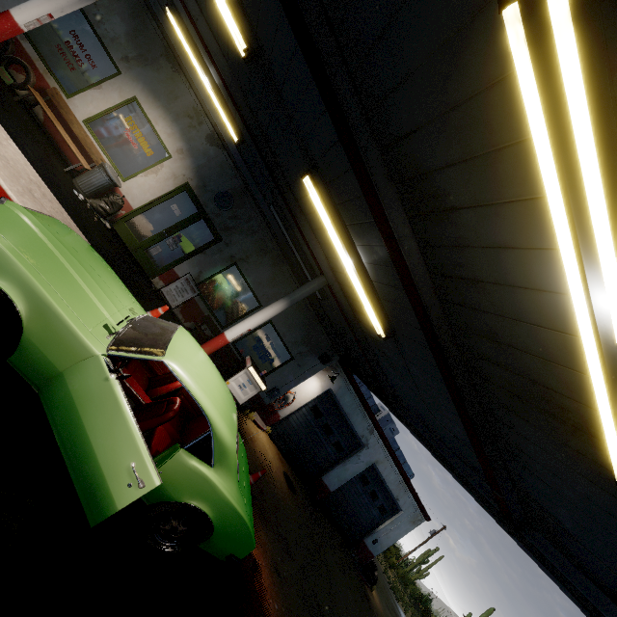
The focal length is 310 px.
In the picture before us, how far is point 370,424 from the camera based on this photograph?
1383 cm

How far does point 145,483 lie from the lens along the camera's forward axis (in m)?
2.79

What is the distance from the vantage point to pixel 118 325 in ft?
12.3

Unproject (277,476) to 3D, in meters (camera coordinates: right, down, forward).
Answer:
(-1.07, 5.77, 10.58)

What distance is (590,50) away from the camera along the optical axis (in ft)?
3.82

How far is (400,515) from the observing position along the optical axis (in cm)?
1540

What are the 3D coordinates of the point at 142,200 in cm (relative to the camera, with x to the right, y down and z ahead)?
(-489, -319, 907)

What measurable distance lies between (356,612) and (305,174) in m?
14.1

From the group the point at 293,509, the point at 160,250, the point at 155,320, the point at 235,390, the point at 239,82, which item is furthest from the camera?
the point at 293,509

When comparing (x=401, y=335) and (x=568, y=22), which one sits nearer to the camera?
(x=568, y=22)

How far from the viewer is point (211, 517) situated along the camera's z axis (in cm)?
365

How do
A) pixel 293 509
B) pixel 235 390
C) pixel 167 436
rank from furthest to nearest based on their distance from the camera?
pixel 293 509, pixel 235 390, pixel 167 436

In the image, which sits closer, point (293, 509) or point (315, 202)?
point (315, 202)

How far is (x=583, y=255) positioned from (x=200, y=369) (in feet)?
12.9

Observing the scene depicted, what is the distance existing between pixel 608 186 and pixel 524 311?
3.93ft

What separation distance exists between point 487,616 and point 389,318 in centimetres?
4501

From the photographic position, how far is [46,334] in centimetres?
287

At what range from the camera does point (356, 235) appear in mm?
4535

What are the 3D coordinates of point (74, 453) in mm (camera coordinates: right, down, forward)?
(-2148, 1333, 2834)

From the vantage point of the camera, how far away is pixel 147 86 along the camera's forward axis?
8.55 meters

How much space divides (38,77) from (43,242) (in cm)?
807

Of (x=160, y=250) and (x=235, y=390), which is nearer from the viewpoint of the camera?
(x=235, y=390)

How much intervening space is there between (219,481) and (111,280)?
121 inches
